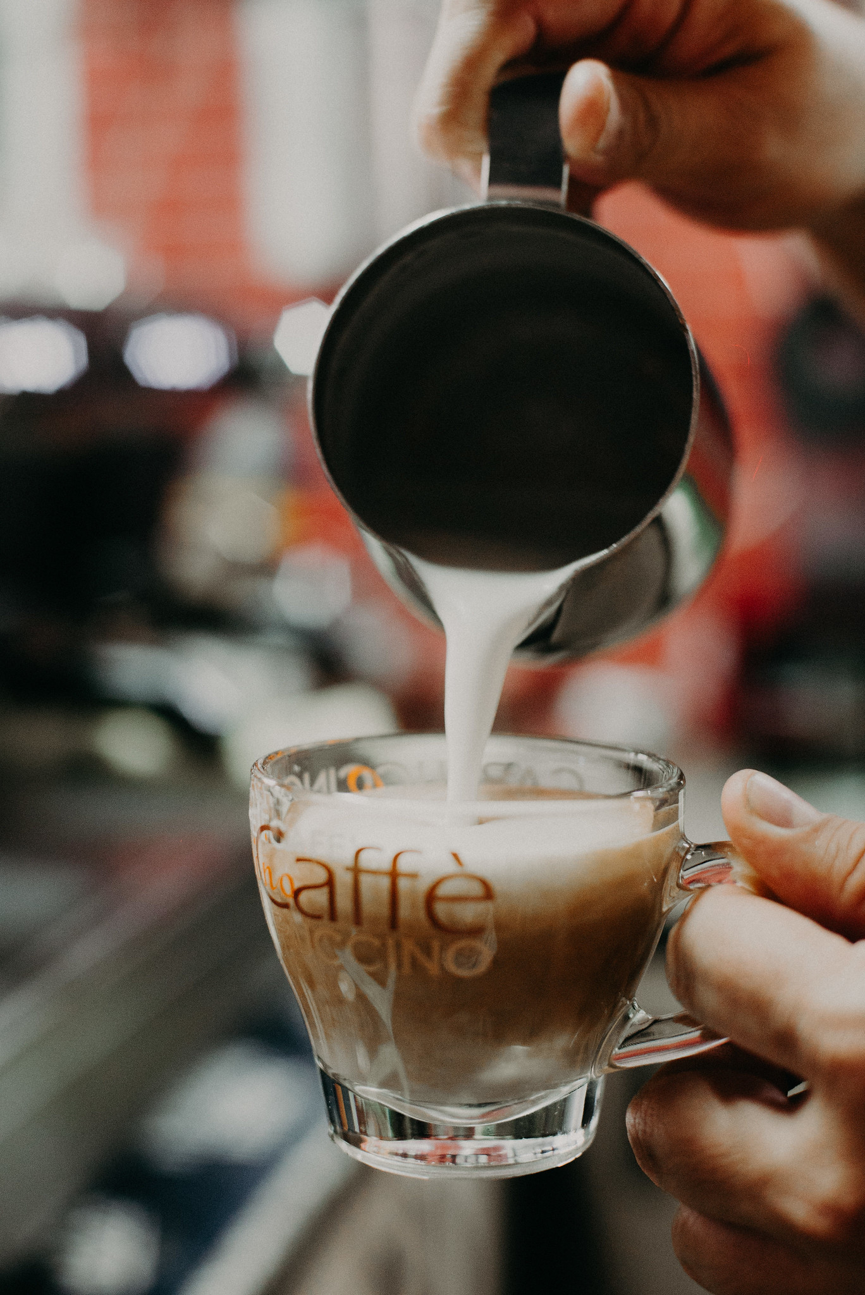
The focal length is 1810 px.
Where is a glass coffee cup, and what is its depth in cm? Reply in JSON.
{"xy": [475, 936], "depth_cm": 33.4}
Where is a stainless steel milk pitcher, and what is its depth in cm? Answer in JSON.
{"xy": [527, 403], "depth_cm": 36.7}
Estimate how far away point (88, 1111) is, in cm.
54.3
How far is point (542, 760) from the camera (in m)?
0.40
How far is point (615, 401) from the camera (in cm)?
35.9
